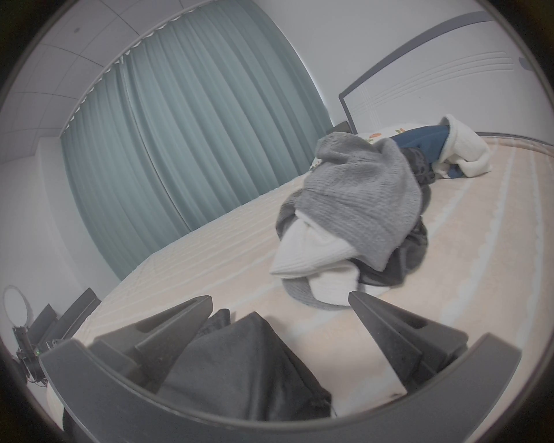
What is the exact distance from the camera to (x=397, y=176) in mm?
99

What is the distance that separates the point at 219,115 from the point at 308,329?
1.499 metres

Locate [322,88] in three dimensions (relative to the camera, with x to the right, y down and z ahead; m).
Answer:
(0.416, -1.197, 1.035)

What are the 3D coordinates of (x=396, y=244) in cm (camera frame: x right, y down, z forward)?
(8.8, 1.7, 9.1)

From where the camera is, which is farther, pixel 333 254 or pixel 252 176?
pixel 252 176

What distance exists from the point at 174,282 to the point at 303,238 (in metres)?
0.393

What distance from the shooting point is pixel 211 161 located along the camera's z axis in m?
1.195

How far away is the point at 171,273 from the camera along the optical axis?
0.416 m

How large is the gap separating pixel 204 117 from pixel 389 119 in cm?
141.7

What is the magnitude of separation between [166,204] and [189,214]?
261 mm

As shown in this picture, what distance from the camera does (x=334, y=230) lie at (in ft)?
0.338

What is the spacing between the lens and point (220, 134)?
1135 mm

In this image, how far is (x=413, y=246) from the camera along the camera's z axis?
0.333 feet

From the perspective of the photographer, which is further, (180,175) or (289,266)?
(180,175)

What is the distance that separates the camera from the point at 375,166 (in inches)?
4.39

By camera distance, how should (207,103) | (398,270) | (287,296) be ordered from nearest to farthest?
(398,270)
(287,296)
(207,103)

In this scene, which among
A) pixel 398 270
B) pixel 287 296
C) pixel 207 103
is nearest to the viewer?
pixel 398 270

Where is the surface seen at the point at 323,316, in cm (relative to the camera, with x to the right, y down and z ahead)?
(4.5, 9.0, 12.5)

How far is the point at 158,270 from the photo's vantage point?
0.522 m

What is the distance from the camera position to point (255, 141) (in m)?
1.202

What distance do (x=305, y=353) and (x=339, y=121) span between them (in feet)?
5.007

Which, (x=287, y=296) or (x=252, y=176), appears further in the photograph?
(x=252, y=176)

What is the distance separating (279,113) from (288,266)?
1463 millimetres
